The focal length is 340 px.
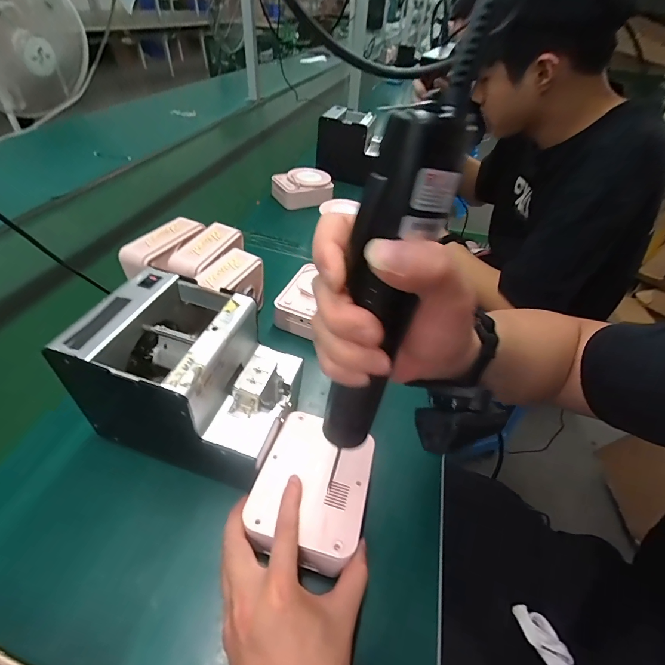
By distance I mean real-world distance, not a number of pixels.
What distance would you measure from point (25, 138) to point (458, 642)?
147.6cm

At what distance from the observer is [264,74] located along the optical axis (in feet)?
4.605

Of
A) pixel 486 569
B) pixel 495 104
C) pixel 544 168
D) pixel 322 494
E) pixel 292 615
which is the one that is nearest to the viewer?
pixel 292 615

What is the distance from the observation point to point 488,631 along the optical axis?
0.389 meters

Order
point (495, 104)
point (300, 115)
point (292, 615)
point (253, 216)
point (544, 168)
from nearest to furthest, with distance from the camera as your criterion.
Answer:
1. point (292, 615)
2. point (495, 104)
3. point (544, 168)
4. point (253, 216)
5. point (300, 115)

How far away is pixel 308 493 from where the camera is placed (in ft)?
0.999

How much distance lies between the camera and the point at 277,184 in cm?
79.0

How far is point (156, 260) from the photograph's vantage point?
46.5 cm

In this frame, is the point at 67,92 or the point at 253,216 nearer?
the point at 253,216

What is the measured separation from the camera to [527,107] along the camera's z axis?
561 millimetres

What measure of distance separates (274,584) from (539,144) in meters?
0.802

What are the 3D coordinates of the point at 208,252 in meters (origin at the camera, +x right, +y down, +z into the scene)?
(-0.169, -0.109, 0.468)

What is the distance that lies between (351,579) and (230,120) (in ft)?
5.329

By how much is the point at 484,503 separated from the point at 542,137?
63.8 cm

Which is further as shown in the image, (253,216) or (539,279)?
(253,216)

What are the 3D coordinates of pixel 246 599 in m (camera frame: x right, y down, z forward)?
(-0.058, 0.179, 0.231)

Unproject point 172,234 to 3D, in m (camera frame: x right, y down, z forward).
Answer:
(-0.227, -0.139, 0.488)

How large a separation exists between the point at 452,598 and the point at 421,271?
0.451 meters

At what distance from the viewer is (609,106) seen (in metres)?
0.553

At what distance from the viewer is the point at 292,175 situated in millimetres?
804

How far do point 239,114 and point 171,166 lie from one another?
15.50 inches

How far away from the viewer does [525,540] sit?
433 millimetres

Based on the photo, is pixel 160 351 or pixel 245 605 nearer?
pixel 245 605
